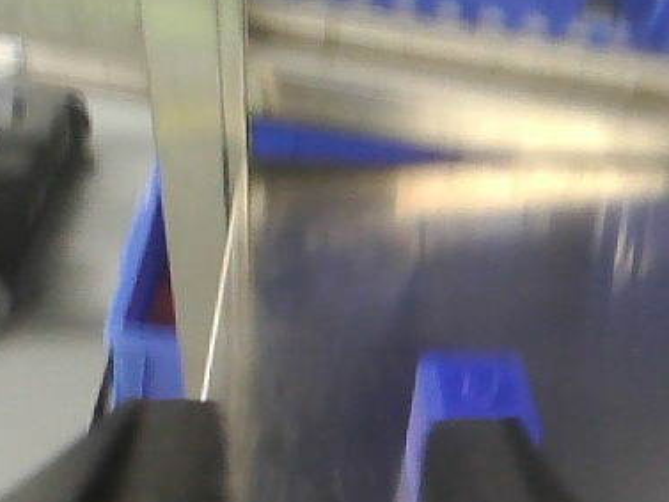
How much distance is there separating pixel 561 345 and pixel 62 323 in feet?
3.485

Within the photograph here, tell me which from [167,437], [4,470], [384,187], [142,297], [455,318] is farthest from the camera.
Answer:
[4,470]

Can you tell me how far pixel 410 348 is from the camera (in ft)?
1.529

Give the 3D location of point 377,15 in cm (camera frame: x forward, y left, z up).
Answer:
(58.7, -2.8, 15.7)

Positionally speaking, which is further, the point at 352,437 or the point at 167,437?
the point at 352,437

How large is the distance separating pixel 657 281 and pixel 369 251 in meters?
0.168

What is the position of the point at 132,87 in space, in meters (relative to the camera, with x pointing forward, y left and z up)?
(0.606, 0.140, 0.113)

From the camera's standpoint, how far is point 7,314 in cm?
136.2

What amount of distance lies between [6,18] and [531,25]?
1.184ft

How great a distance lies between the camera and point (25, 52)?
0.592 m

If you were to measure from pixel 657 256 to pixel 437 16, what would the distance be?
21.8 centimetres

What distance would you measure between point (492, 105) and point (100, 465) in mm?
531

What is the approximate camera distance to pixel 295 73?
56.8 cm

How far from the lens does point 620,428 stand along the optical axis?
0.434 metres

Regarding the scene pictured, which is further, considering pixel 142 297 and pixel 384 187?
pixel 142 297

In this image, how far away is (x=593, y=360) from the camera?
467 mm

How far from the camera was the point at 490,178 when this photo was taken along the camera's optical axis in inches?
23.22

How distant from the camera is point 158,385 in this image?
995 millimetres

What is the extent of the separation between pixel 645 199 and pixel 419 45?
0.180 metres

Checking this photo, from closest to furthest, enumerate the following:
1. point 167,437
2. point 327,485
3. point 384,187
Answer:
1. point 167,437
2. point 327,485
3. point 384,187

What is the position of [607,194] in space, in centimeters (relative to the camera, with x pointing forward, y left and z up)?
(58.4, -17.9, 3.7)

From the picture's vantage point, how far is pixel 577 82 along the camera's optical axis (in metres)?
0.617
